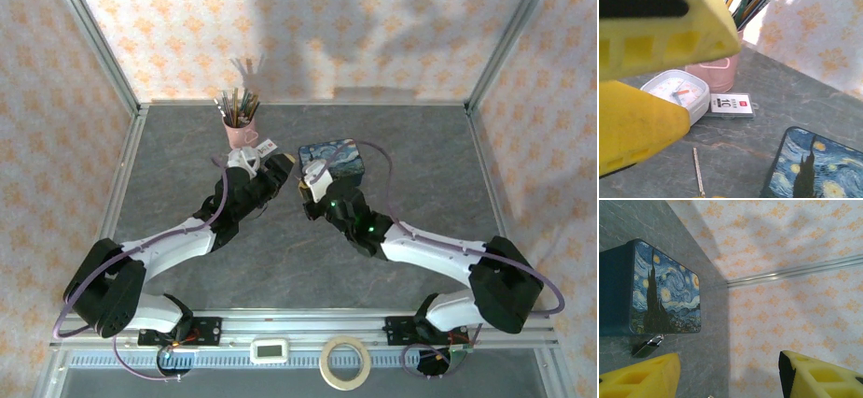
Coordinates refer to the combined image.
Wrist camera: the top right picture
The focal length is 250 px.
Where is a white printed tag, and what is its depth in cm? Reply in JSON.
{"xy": [731, 104], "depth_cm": 40.7}
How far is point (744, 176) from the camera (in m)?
0.327
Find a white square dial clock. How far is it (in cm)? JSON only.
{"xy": [678, 93], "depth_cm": 37.1}
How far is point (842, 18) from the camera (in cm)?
45.3
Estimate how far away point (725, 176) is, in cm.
32.4
